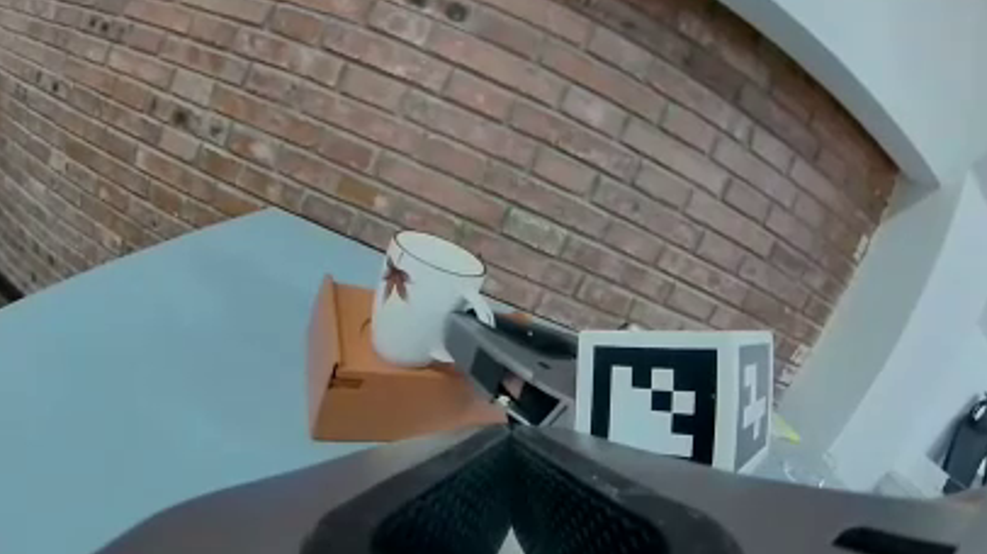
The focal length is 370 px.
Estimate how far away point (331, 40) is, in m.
0.546
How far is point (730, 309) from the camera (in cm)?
68.4
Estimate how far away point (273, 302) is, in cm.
37.3
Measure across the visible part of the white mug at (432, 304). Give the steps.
Actual size ≈ 9.8 cm
Edge pixels: (432, 236), (432, 360)
Size in the image = 360 − 236 = 124 px
